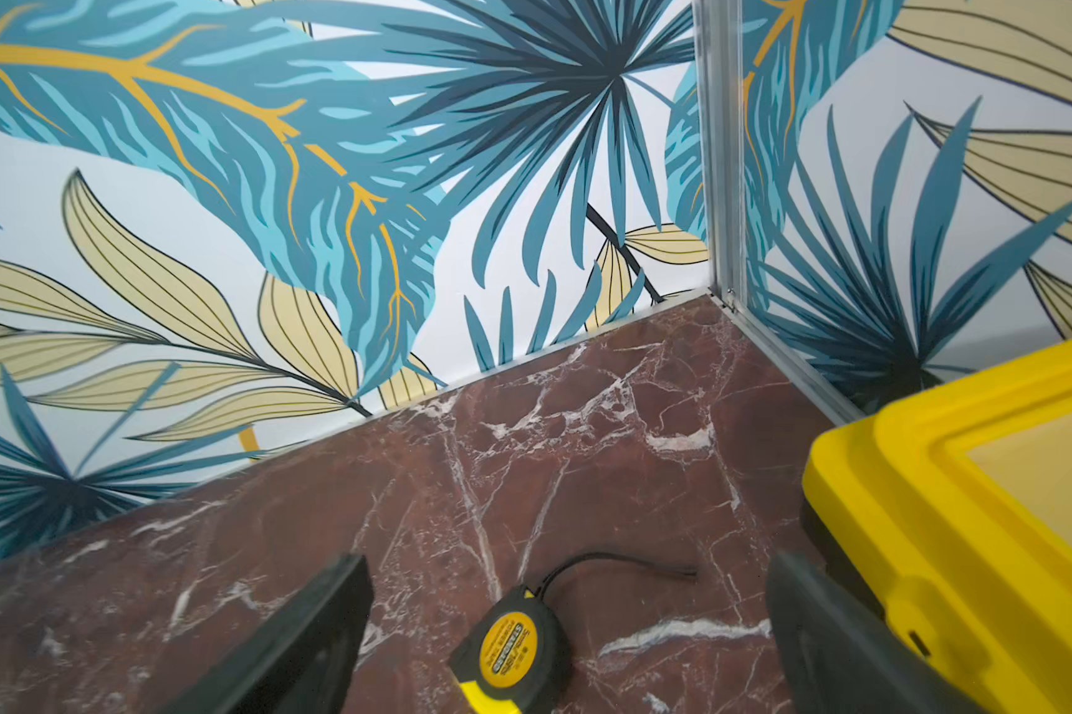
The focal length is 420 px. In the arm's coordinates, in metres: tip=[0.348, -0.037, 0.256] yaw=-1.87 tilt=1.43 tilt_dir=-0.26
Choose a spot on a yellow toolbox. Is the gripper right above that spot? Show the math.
Yellow toolbox: pixel (1013, 517)
Going straight down, the gripper lands: below the picture
Error right in the picture ≈ 0.134 m
Error up in the picture ≈ 0.034 m
Picture right, in the arm's axes = (cos(yaw), sin(yaw)) = (cos(-1.87), sin(-1.87)) = (-0.295, -0.956)
Picture up, in the arm's axes = (-sin(yaw), cos(yaw)) = (0.956, -0.295)
Move = error right × picture right + error up × picture up = 0.134 × (-0.295, -0.956) + 0.034 × (0.956, -0.295) = (-0.007, -0.138) m
New position = tip + move = (0.348, -0.037) + (-0.007, -0.138) = (0.341, -0.175) m
Distance to move = √((-0.007)² + (-0.138)²) = 0.138 m
Lined up (within 0.02 m)? 0.138 ≥ 0.02, so no
